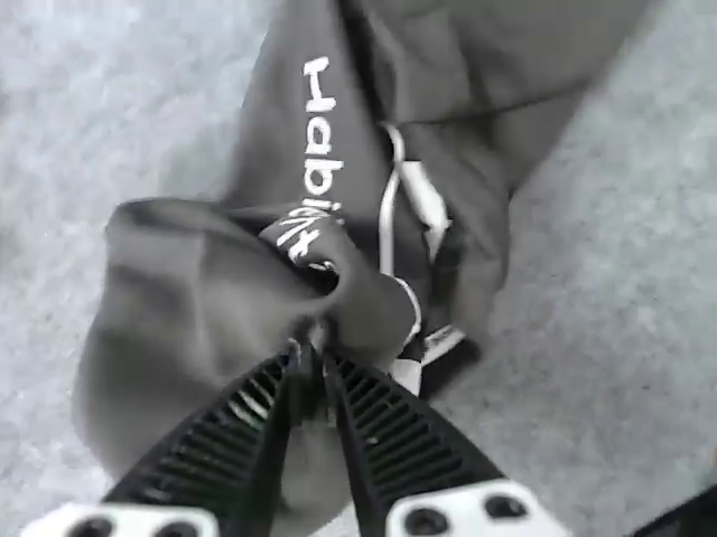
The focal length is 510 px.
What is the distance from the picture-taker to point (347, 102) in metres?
0.168

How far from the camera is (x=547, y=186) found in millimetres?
203

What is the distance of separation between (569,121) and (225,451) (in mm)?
174

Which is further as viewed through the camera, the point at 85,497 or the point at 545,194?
the point at 85,497

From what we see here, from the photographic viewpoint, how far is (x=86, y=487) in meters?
0.242

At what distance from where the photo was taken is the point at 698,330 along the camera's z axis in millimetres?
207

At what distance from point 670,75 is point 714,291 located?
87mm

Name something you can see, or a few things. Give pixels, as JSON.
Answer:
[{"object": "dark grey shirt", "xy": [225, 281]}]

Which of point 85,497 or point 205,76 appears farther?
point 85,497

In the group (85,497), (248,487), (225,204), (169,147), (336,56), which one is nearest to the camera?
(248,487)

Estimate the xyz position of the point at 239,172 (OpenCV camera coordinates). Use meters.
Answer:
(-0.039, -0.034, 0.188)

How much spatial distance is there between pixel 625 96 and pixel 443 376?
13.2 centimetres

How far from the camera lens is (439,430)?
0.095 metres

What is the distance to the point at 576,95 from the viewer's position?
192 mm

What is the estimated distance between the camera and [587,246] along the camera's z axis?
8.11 inches

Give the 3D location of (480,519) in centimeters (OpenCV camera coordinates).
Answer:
(1.9, 3.6, 7.1)

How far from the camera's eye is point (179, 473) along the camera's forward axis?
0.275 ft

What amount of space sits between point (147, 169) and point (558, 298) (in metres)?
0.179
